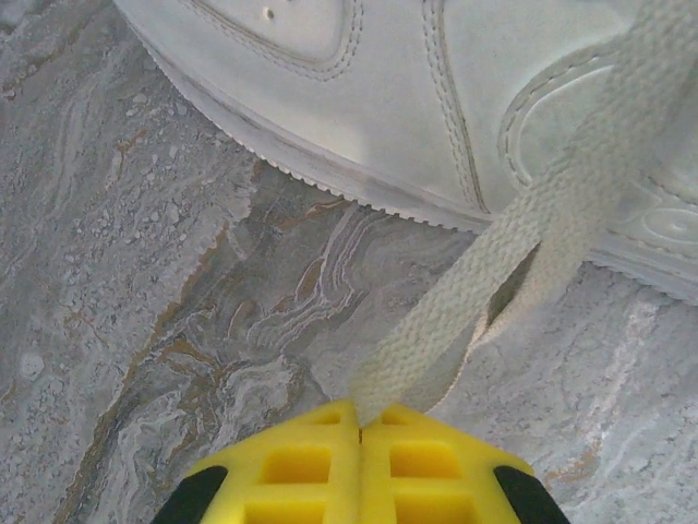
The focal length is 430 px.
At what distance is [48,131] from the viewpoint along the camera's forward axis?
0.162 m

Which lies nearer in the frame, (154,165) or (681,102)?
(681,102)

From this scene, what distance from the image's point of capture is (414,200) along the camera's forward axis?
12.3 centimetres

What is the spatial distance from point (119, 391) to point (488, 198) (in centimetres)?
14.7

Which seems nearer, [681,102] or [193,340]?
[681,102]

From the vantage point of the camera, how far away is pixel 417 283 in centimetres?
14.4

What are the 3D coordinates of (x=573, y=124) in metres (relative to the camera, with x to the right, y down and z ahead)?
(0.041, -0.025, 0.079)

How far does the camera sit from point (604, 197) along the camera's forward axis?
7.2 cm

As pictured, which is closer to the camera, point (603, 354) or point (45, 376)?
point (603, 354)

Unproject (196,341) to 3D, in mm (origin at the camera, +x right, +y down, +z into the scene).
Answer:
(-57, 28, 155)

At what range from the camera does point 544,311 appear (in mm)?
138

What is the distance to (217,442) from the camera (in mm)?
154

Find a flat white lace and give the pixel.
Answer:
(514, 251)

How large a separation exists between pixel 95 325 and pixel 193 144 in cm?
7.8

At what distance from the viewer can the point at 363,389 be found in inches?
3.12

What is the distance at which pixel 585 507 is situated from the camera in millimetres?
137

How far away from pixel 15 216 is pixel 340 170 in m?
0.134

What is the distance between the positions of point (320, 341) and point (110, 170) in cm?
10.1
